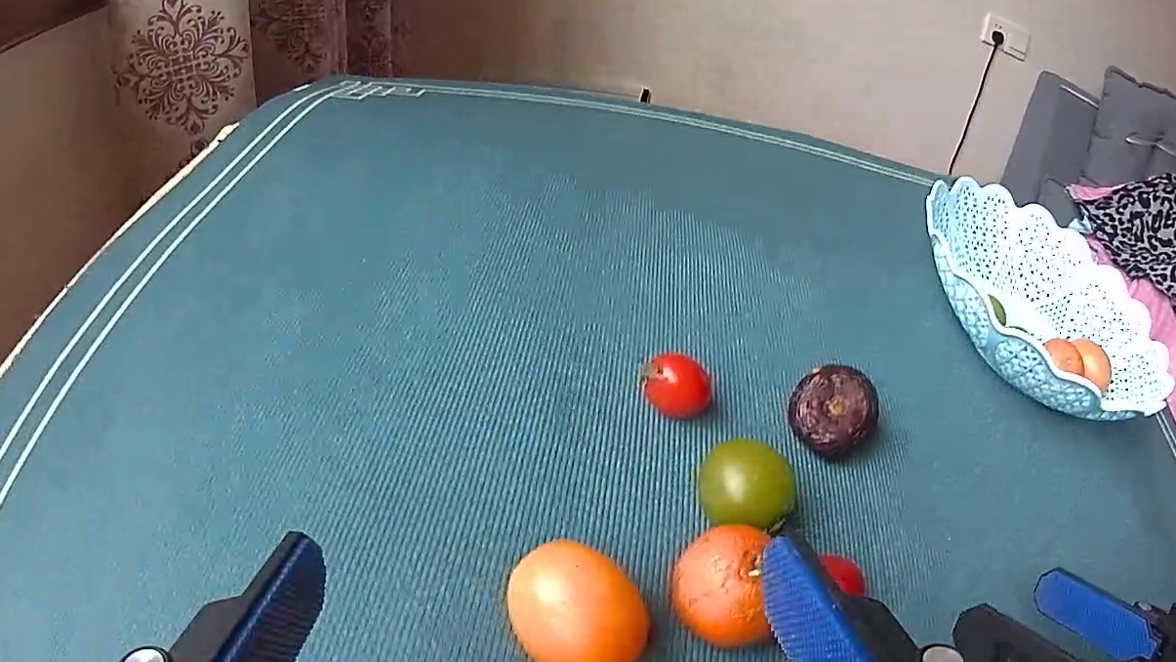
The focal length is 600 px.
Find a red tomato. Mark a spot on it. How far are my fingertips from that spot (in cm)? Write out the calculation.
Where the fingertips would meet: pixel (536, 535), depth ≈ 13.1 cm
Red tomato: pixel (677, 387), depth ≈ 23.2 cm
Forward = object depth − fingertip depth = 23.2 − 13.1 = 10.1 cm
Right of the fingertips ≈ 5.5 cm
Down from the fingertips ≈ -3.1 cm
Straight-line distance = √(forward² + right² + down²) = √(10.1² + 5.5² + (-3.1)²) = 11.9 cm
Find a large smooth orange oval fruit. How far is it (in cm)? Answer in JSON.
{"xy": [574, 607], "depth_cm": 15.4}
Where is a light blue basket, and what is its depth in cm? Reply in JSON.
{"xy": [996, 250], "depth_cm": 35.0}
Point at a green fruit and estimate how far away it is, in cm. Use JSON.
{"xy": [742, 479], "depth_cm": 19.3}
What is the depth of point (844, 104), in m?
1.305
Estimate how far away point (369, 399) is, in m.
0.234
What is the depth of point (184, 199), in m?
0.322
